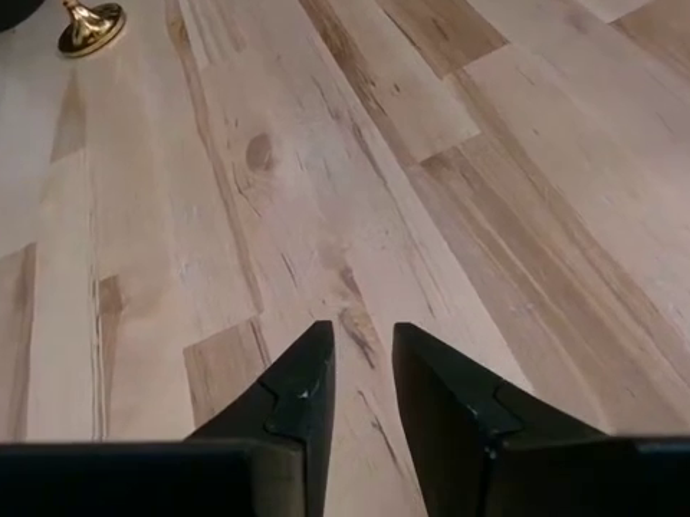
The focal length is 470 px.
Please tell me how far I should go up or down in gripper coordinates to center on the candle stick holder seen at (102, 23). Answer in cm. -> 11.2cm up.
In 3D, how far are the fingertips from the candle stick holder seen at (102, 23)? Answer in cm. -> Approximately 43.6cm.
